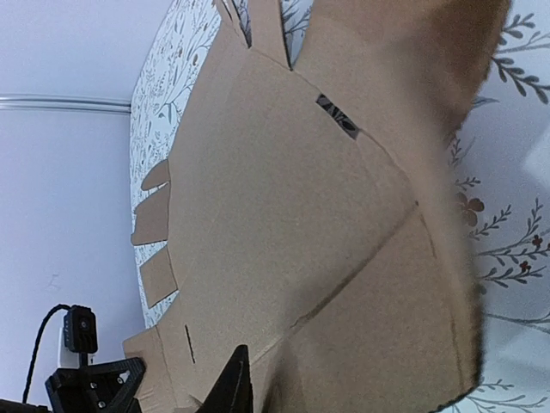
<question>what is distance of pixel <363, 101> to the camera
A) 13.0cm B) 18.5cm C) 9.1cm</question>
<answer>A)</answer>
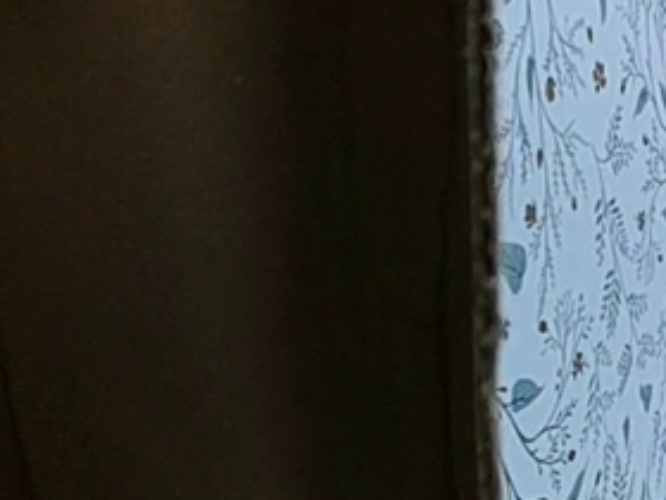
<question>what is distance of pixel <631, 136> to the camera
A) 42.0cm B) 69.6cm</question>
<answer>A)</answer>
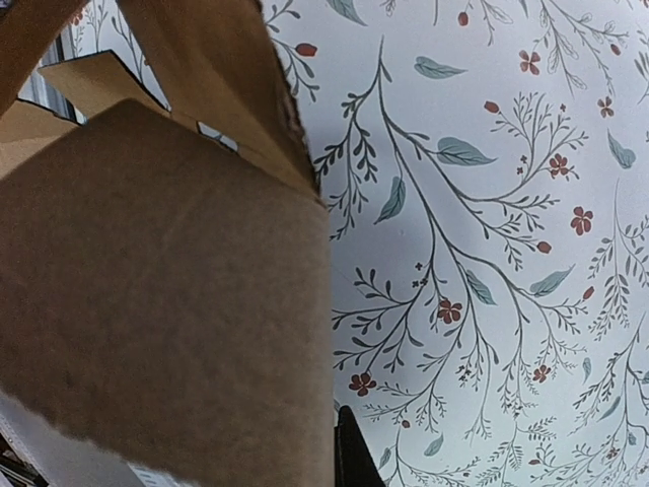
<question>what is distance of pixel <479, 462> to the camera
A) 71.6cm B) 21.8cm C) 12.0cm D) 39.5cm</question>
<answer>B)</answer>
